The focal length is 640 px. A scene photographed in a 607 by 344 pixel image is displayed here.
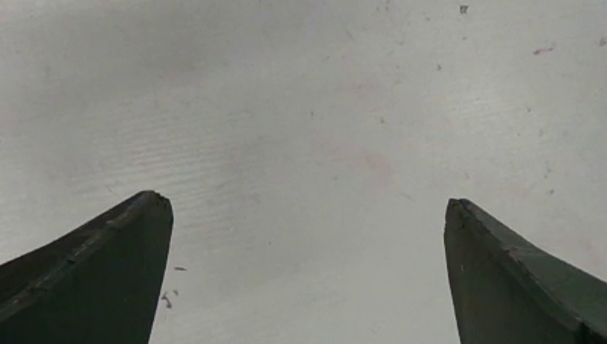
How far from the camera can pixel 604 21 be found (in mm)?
342

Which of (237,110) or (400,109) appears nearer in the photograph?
(237,110)

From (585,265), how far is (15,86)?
0.329 meters

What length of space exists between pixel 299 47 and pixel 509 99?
0.401 ft

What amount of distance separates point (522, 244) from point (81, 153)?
210 millimetres

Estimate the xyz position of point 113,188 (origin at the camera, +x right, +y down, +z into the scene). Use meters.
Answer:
(-0.082, 0.007, 0.281)

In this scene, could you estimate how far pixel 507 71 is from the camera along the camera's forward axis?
33.0cm

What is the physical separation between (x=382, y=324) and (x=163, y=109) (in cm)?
16.6

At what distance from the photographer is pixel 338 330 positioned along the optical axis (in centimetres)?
33.9

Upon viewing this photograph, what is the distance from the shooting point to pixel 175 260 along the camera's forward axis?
0.981 ft

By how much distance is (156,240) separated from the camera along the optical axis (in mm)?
145

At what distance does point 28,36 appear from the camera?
253 mm

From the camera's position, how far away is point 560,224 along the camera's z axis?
37.0cm

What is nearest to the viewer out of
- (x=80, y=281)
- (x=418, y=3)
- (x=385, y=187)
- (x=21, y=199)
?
(x=80, y=281)

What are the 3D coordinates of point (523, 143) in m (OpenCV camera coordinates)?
(0.122, -0.016, 0.346)

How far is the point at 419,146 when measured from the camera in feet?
1.066

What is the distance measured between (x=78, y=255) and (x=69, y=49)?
0.177m

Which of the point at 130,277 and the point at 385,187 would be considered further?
the point at 385,187

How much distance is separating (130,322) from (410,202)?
224mm

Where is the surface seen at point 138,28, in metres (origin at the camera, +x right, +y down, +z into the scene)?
(-0.069, -0.060, 0.266)

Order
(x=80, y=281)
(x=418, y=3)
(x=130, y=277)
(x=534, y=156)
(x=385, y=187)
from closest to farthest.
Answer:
(x=80, y=281)
(x=130, y=277)
(x=418, y=3)
(x=385, y=187)
(x=534, y=156)

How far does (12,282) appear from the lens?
3.68 inches

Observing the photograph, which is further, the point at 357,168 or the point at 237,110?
the point at 357,168
